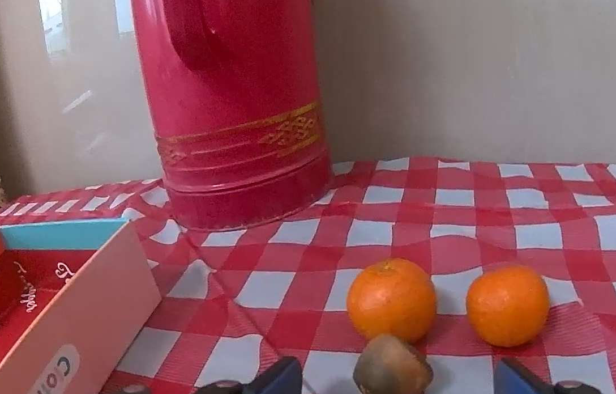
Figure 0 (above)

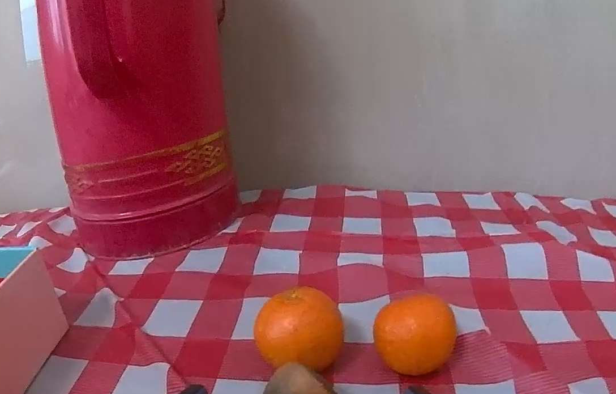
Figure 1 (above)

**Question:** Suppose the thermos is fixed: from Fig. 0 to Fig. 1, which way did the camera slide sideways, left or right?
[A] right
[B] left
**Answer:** [A] right

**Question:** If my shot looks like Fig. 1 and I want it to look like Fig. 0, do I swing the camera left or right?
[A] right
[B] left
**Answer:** [B] left

